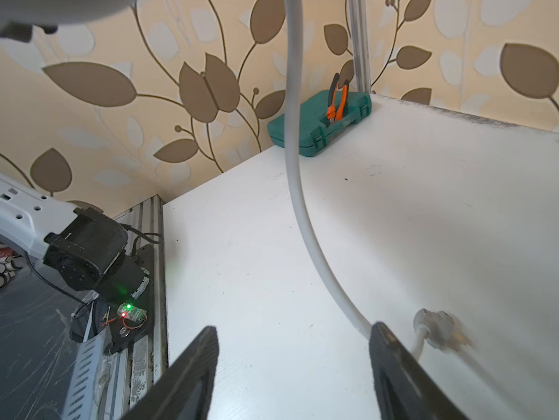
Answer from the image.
When the point at column 40, row 318 and the plug located at column 438, row 327 are compared by camera distance, the farther is the point at column 40, row 318.
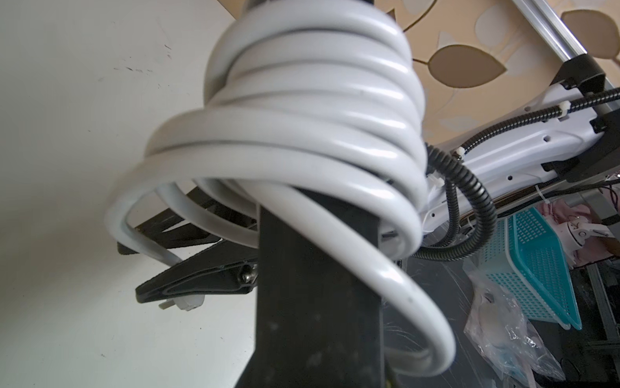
When the point at column 87, row 123 and the power strip located at column 325, row 143 are compared by camera distance, the farther is the point at column 87, row 123.
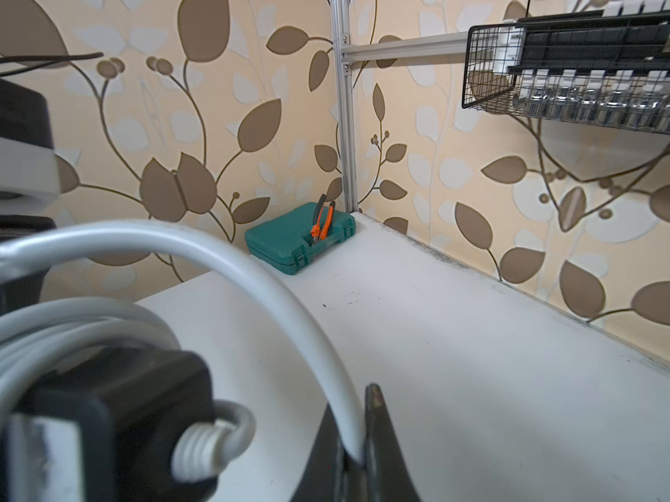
When the point at column 624, row 394 and the point at column 176, row 158 are compared by camera distance, the farther is the point at column 176, row 158.
